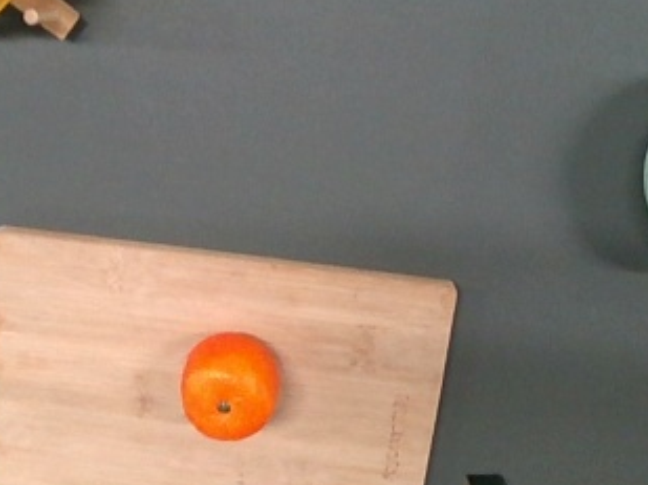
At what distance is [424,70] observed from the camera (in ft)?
1.779

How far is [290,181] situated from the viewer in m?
0.562

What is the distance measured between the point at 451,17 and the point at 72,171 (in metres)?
0.279

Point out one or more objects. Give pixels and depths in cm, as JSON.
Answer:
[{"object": "board", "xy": [89, 406], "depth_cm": 59.5}]

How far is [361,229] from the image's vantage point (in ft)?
1.869

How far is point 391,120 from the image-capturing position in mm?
551

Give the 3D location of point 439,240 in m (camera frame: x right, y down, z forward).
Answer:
(0.080, -0.002, 0.572)

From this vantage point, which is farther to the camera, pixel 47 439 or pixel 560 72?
pixel 47 439

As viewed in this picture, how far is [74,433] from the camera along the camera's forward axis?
601 millimetres

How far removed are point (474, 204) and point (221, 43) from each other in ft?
0.671

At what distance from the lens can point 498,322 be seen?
1.923 feet

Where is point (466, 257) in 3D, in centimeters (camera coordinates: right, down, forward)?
(9.9, 1.0, 57.4)

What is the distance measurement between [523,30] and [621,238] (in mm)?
159

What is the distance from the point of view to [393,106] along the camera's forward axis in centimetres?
54.9

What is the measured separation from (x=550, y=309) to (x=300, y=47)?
25.3cm

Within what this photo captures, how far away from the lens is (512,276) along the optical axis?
0.577 meters

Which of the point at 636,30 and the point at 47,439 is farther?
the point at 47,439

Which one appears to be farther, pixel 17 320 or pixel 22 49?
pixel 17 320
